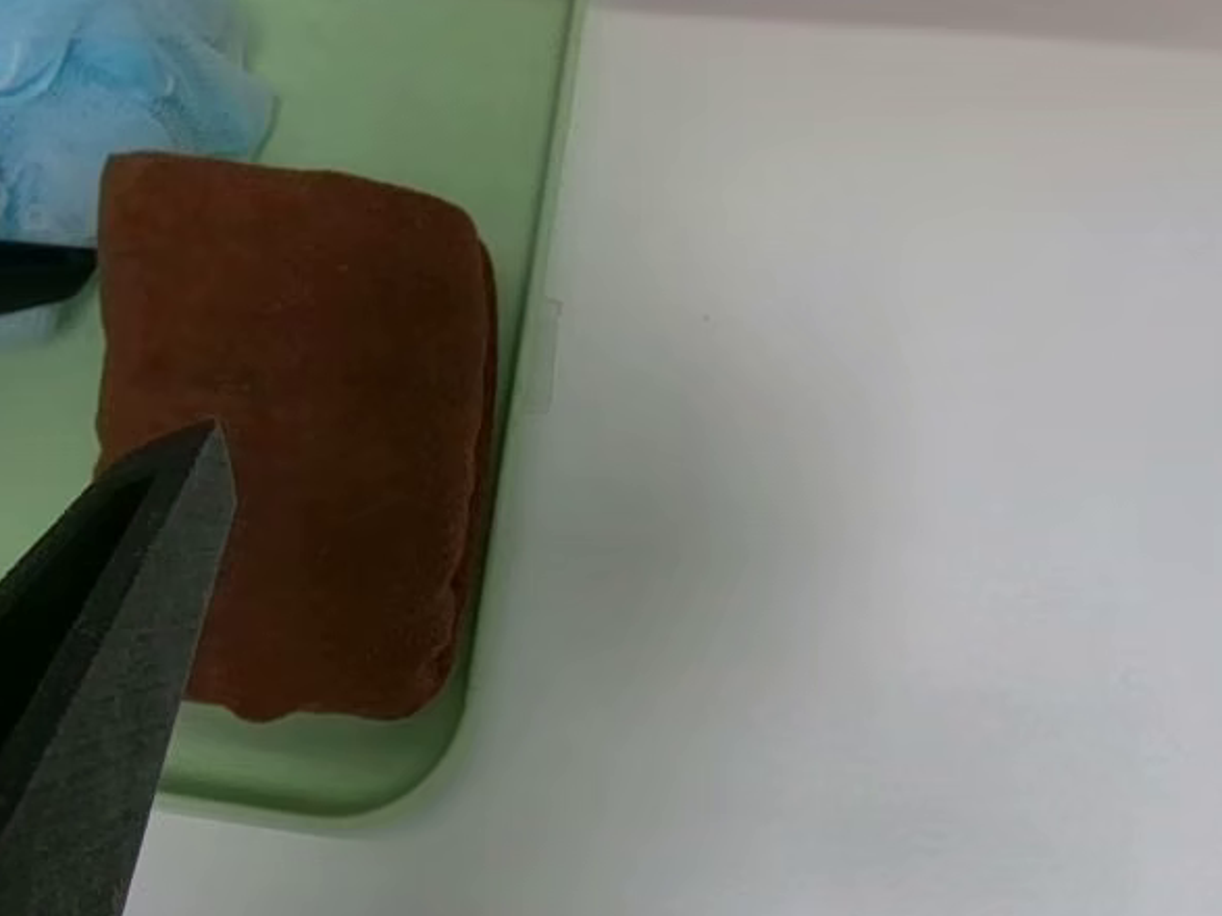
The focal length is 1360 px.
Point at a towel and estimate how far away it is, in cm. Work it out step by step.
Pixel: (294, 286)
Opposite edges: (297, 171), (297, 710)
Apparent span = 710 − 171 = 539 px
Actual span ≈ 11.9 cm
Depth = focal length × actual span ÷ apparent span = 1360 × 11.9 ÷ 539 = 30.0 cm
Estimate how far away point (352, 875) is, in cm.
32.9
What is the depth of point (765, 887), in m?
0.32
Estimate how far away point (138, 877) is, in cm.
33.2
